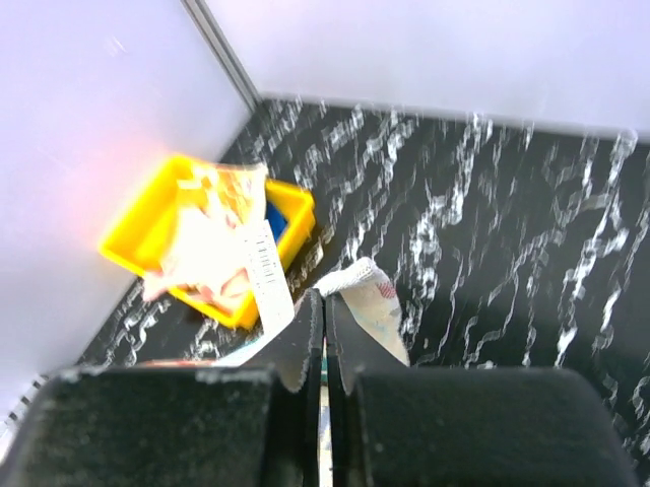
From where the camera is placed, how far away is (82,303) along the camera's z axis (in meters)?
0.761

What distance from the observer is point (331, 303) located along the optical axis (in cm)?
12.5

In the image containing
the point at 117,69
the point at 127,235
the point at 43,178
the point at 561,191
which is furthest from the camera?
the point at 127,235

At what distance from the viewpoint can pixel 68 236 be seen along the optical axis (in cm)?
70.5

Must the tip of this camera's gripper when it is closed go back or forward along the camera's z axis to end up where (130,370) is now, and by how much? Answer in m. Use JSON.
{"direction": "back", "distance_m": 0.115}

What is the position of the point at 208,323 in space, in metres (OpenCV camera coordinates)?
(-0.203, 0.127, 0.670)

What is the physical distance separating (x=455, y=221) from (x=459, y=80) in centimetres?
23.9

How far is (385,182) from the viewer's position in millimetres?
701

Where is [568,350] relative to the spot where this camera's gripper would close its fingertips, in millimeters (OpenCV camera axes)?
(294, 106, 333)

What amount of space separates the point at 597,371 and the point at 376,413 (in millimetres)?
546

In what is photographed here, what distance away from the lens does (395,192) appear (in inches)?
26.87

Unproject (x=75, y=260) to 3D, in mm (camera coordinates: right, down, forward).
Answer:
(-468, 23, 727)

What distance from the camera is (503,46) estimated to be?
0.566 meters

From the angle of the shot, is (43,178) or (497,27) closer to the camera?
(497,27)

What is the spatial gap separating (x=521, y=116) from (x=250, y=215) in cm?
48.4

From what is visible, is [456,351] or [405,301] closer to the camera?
[456,351]

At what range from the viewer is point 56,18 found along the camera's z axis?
23.52 inches

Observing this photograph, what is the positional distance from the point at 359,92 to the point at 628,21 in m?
0.436

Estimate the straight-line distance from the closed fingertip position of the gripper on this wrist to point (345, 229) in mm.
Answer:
530

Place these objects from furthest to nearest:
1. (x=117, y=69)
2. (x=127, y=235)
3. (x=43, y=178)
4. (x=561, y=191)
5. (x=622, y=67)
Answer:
1. (x=127, y=235)
2. (x=117, y=69)
3. (x=43, y=178)
4. (x=561, y=191)
5. (x=622, y=67)

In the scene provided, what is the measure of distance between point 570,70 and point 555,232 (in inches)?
8.99

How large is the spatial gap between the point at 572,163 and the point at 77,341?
93.7cm

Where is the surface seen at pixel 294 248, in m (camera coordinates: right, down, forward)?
(-0.058, 0.000, 0.661)

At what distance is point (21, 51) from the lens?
574 mm

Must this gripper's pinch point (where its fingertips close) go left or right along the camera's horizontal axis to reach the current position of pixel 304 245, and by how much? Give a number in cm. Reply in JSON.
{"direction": "left", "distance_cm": 4.1}

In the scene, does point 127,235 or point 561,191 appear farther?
point 127,235

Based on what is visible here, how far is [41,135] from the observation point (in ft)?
2.050
